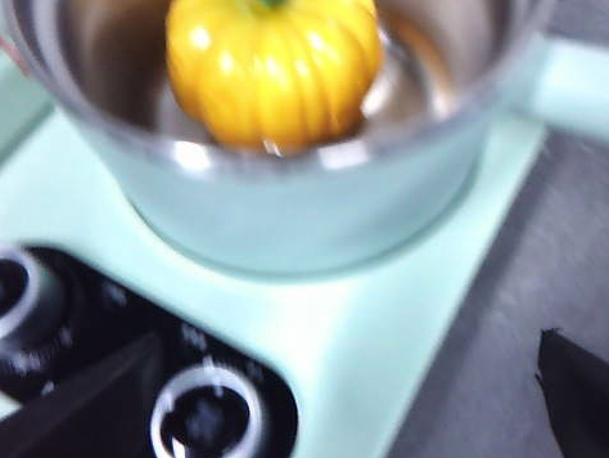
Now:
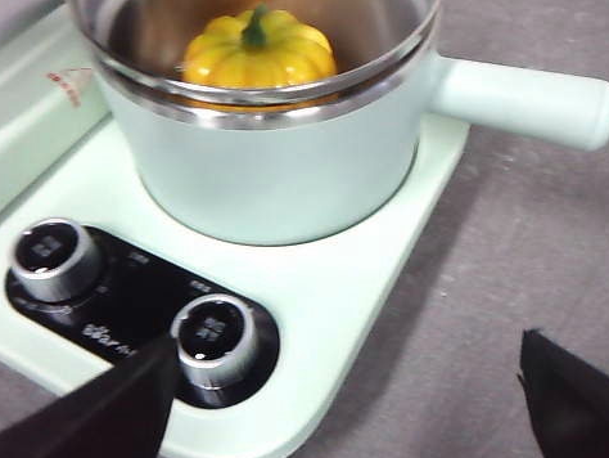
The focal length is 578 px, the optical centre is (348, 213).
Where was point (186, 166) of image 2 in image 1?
[169, 197]
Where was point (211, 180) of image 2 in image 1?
[204, 216]
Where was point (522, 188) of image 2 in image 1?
[605, 176]
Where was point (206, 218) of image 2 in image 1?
[201, 247]
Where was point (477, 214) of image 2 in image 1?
[546, 210]
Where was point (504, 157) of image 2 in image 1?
hidden
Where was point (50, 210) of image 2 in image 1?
[4, 219]
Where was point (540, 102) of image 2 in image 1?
out of view
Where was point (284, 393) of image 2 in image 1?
out of view
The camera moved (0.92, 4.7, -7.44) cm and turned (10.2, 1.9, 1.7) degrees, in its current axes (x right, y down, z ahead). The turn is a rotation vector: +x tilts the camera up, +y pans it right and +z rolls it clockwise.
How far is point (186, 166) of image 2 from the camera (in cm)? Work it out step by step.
Same point in image 1: (169, 197)
Lens distortion: small
Corrected for the turn = (169, 197) rotated by (-10.2, -1.9, -1.7) degrees = (147, 307)
Shift in y = 307 - 166 = 141 px
Pixels from centre = 307 - 213 = 94 px
Depth = (focal length · move down - pixels from centre · move ahead) / shift = (578 · 4.7 - 94 · (-7.44)) / 141 = (2716.6 - (-699.36)) / 141 = 3415.96 / 141 = 24.2 cm
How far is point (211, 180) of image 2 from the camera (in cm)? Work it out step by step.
Same point in image 1: (204, 216)
Lens distortion: small
Corrected for the turn = (204, 216) rotated by (-10.2, -1.9, -1.7) degrees = (182, 325)
Shift in y = 325 - 180 = 145 px
Pixels from centre = 325 - 213 = 112 px
Depth = (focal length · move down - pixels from centre · move ahead) / shift = (578 · 4.7 - 112 · (-7.44)) / 145 = (2716.6 - (-833.28)) / 145 = 3549.88 / 145 = 24.5 cm
